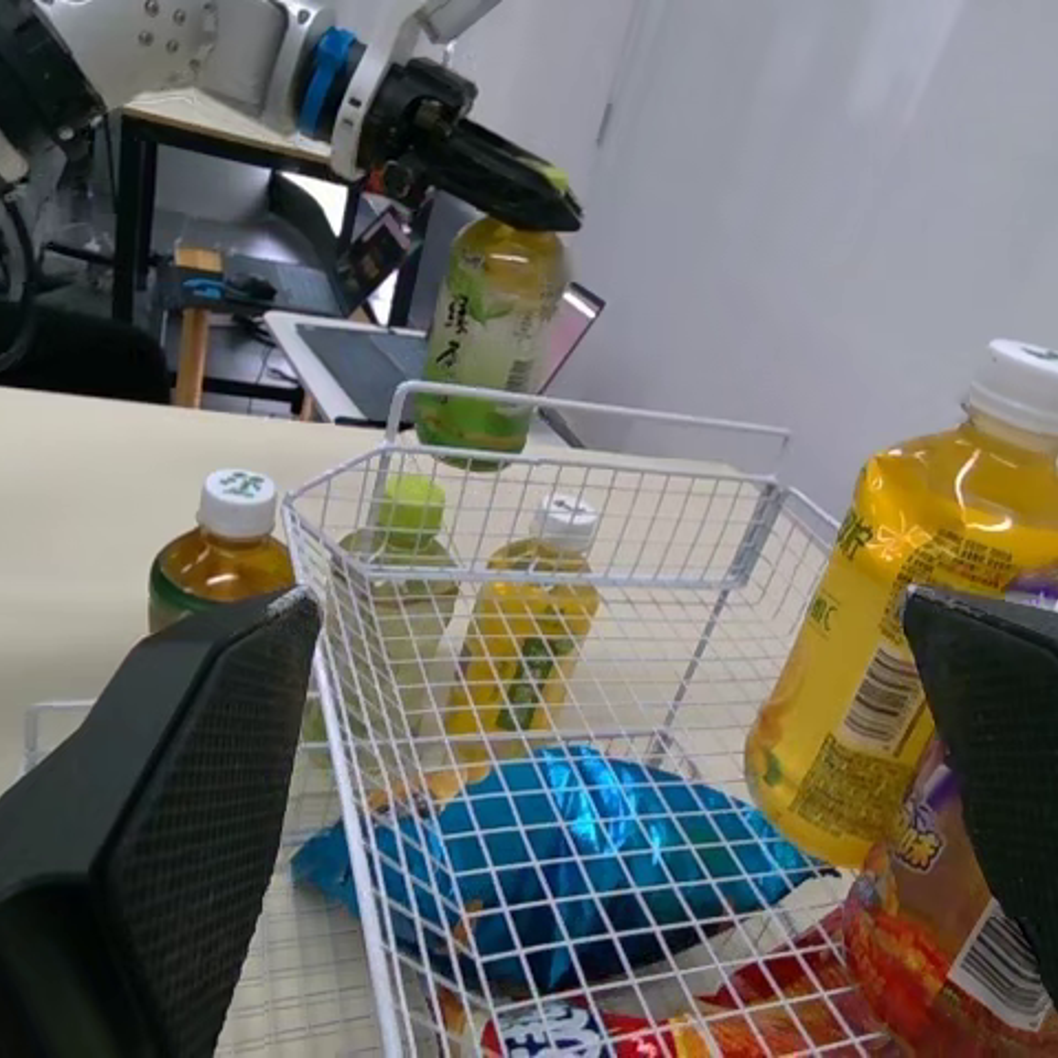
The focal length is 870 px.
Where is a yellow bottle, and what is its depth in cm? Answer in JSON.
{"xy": [970, 505], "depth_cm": 21.4}
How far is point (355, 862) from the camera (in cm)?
17.4
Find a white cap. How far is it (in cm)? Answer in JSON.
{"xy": [241, 497], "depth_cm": 34.2}
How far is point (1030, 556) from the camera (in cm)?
20.8
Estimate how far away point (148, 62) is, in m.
0.341
